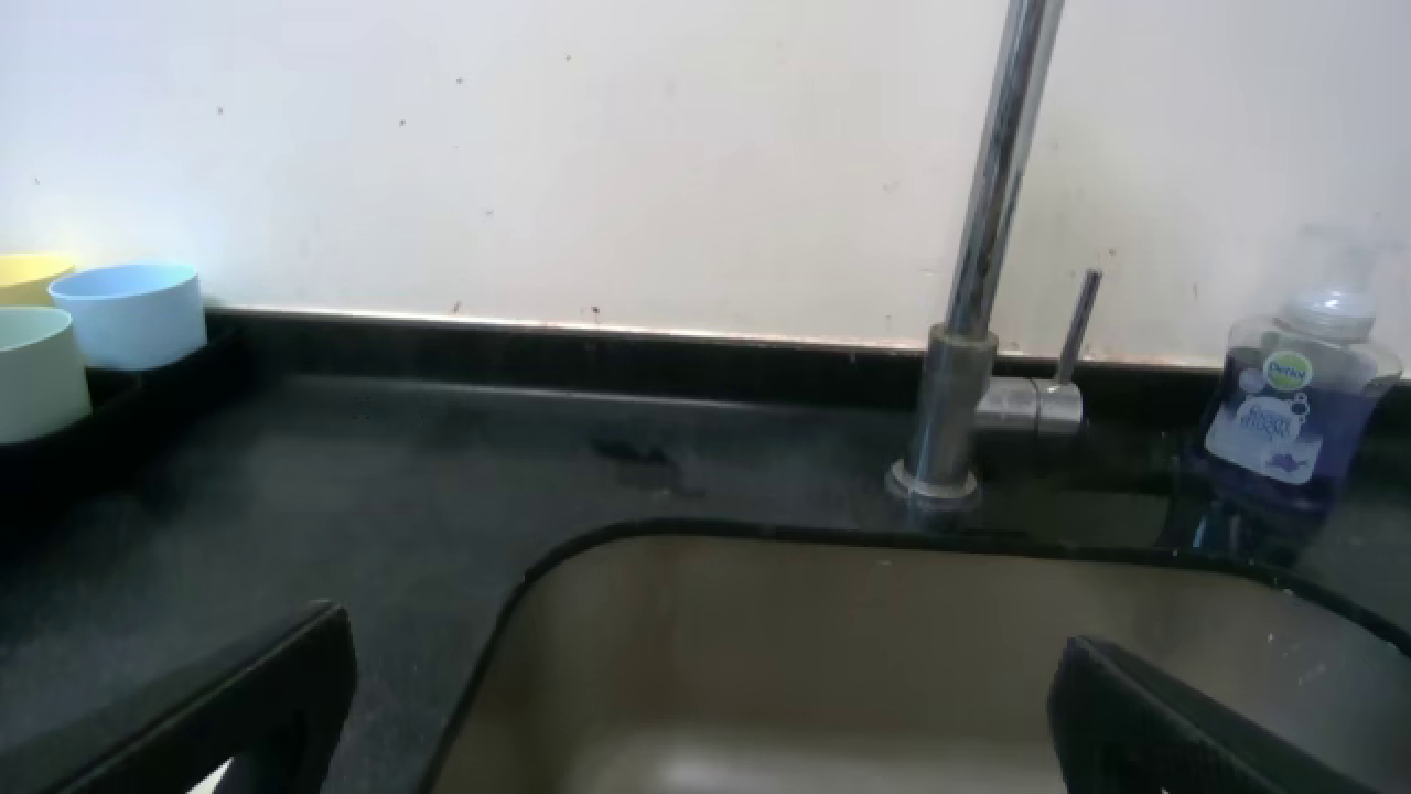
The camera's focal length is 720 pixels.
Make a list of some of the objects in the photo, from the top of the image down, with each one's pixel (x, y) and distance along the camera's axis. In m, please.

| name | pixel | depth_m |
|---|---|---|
| blue cup | [137, 316] | 0.431 |
| chrome faucet | [957, 398] | 0.396 |
| black tray | [133, 415] | 0.414 |
| metal sink | [695, 664] | 0.434 |

